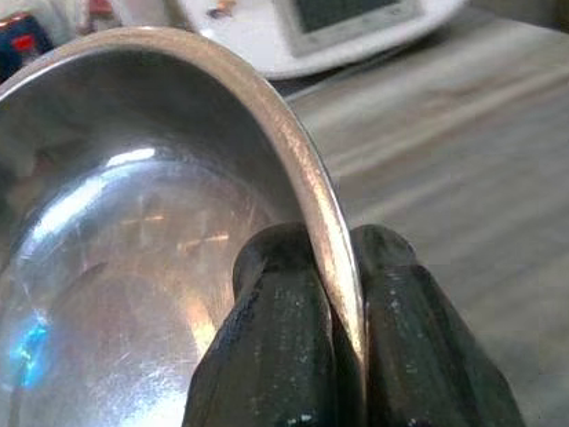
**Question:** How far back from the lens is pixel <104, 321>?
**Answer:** ~0.153 m.

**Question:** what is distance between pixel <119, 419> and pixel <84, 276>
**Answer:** ~0.045 m.

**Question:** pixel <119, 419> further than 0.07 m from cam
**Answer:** Yes.

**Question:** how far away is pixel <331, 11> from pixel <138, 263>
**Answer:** ~0.384 m.

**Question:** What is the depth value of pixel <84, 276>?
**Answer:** ~0.164 m.

